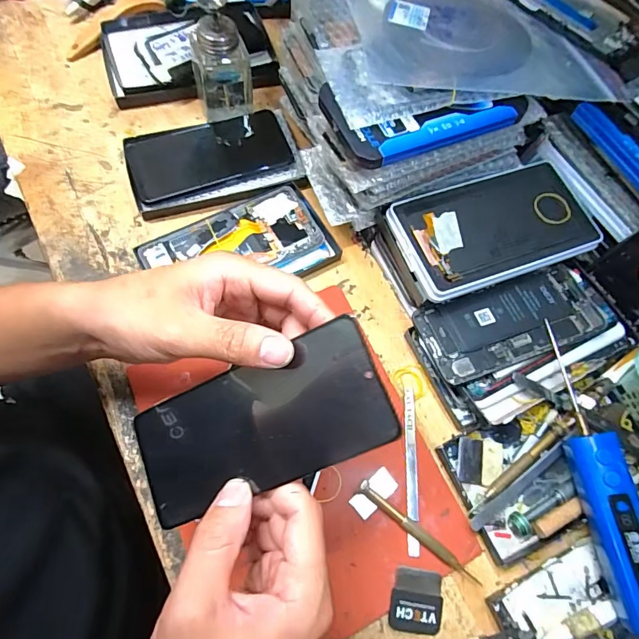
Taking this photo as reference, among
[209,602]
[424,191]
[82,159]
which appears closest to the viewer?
[209,602]

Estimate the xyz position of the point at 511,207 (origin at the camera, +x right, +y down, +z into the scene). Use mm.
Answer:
(180, -105, 405)

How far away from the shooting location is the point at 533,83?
1.108ft

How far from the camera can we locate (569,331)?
1.228 feet

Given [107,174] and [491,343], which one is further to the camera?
[107,174]

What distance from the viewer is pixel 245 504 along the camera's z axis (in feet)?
0.741

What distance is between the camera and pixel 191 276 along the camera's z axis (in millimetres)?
241

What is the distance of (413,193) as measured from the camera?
39.8cm

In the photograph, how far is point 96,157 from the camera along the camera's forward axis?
451mm

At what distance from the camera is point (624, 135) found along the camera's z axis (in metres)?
0.365

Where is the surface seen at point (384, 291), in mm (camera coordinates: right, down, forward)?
(64, -28, 426)

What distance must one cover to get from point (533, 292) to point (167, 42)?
469 millimetres

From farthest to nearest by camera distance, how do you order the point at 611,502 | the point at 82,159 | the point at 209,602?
the point at 82,159
the point at 611,502
the point at 209,602

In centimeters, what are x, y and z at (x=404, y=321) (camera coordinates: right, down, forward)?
(8.2, 0.2, 41.4)

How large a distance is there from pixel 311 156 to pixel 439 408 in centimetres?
27.0

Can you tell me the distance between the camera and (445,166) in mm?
390

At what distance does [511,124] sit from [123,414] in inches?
15.93

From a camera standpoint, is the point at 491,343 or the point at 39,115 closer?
the point at 491,343

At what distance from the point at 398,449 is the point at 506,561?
11.4 cm

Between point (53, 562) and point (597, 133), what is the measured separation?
1.767ft

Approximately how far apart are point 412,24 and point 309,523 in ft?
1.205

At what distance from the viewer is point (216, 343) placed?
0.740 feet

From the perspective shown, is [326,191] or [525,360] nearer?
[525,360]
